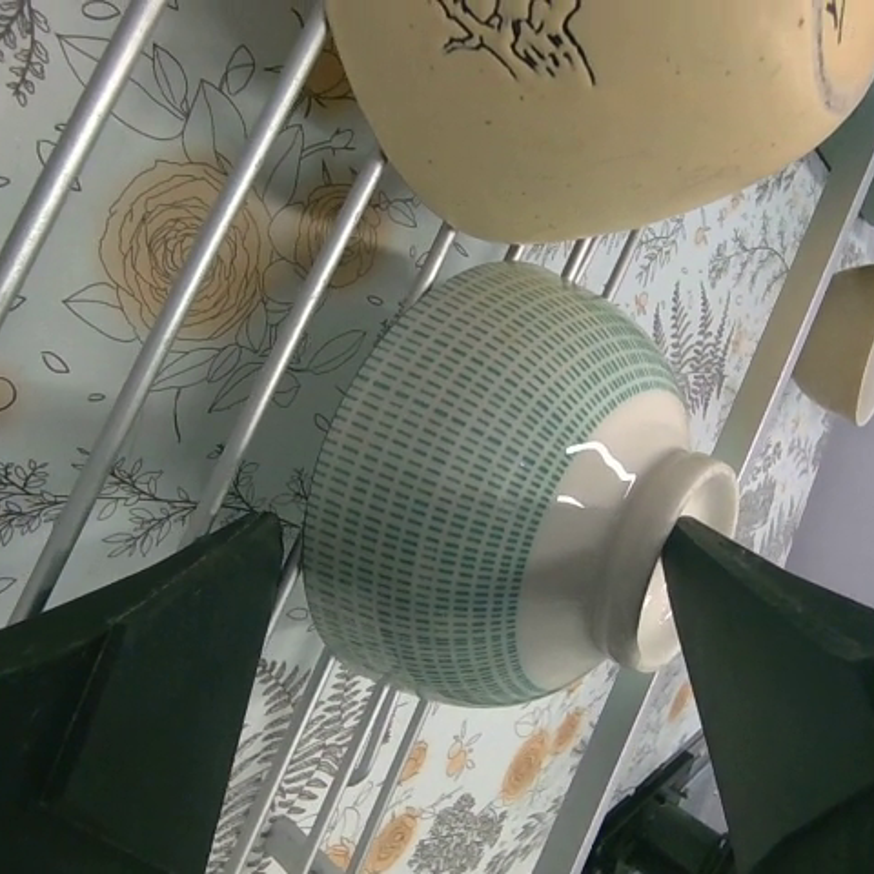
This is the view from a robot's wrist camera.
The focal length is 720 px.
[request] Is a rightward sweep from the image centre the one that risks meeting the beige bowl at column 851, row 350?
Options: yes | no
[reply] yes
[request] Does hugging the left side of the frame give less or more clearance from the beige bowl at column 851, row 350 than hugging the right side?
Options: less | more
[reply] more
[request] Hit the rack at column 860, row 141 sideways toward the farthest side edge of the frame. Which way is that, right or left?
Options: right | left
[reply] left
